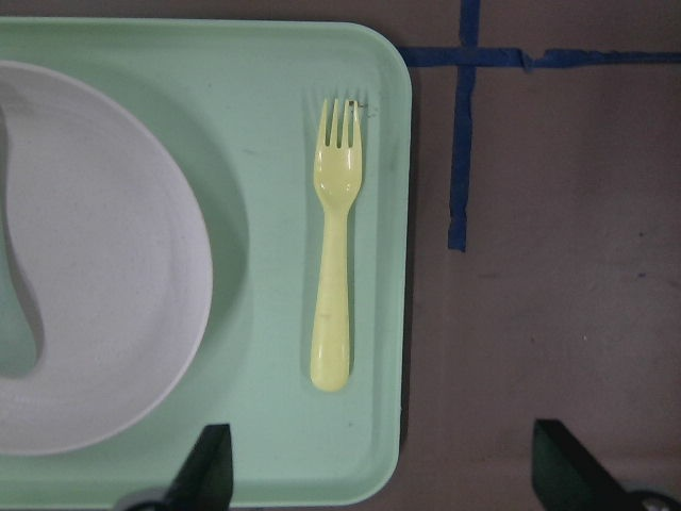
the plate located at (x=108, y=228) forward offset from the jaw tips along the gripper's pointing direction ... 11 cm
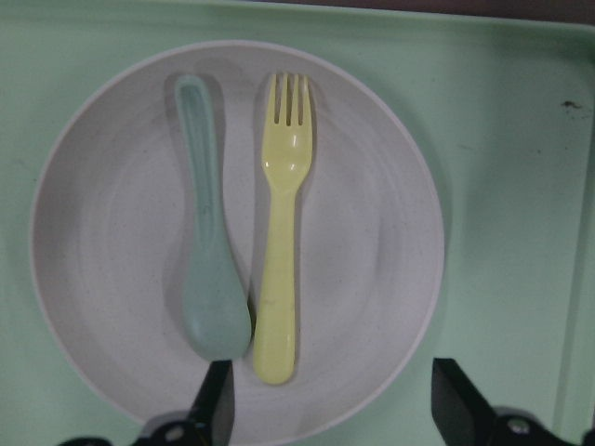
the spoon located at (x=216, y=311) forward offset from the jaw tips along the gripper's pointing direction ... 7 cm
